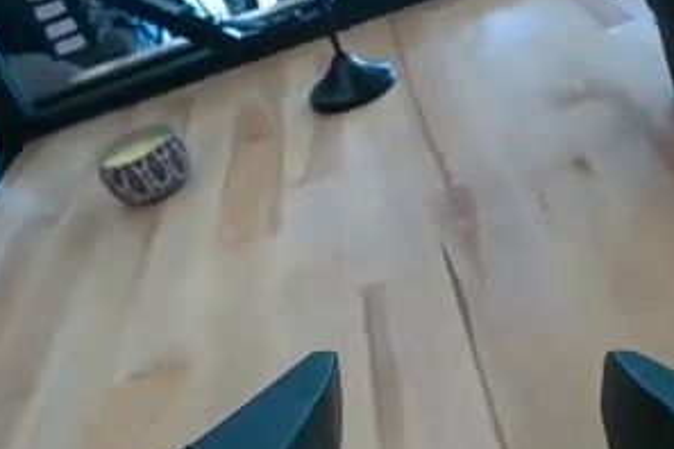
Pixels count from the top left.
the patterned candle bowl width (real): 5.8 cm
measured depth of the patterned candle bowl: 49.8 cm
